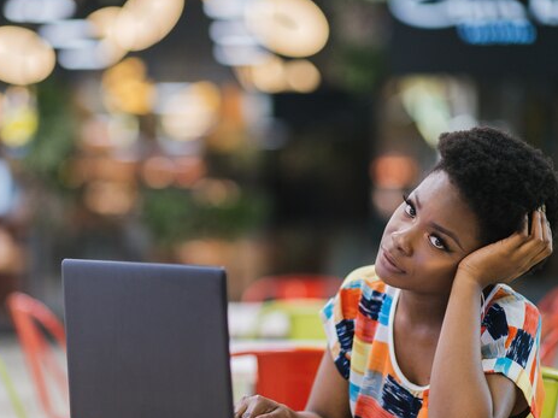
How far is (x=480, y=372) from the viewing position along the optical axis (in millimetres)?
2796

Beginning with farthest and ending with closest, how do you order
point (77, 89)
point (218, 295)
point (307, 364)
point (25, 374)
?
point (77, 89), point (25, 374), point (307, 364), point (218, 295)

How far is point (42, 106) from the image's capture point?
13.9m

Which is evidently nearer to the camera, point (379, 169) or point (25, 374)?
point (25, 374)

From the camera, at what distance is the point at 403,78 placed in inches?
532

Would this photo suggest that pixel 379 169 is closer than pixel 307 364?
No

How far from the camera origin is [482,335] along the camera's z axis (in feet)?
9.60

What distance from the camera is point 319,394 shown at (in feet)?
10.8

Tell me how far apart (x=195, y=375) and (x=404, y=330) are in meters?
0.73

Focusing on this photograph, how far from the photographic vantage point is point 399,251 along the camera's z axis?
2.87 m

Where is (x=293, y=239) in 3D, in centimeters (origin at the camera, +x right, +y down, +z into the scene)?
(12, 25, 1479)

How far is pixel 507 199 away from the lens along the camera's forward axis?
2.84 m

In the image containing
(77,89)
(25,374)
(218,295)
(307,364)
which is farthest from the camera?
(77,89)

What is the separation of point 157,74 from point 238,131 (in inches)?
35.4

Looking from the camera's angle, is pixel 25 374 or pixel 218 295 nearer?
pixel 218 295

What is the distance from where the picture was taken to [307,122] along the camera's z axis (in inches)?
578

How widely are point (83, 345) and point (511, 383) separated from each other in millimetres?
679

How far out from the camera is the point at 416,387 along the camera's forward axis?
303cm

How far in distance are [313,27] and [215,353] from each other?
37.7 feet

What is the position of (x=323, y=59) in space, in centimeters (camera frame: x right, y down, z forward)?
(35, -117, 1417)

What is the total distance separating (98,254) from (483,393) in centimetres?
1160

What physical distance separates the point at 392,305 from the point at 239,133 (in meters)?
11.7

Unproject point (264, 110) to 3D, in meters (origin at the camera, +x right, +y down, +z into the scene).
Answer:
(-0.12, -0.81, 14.70)
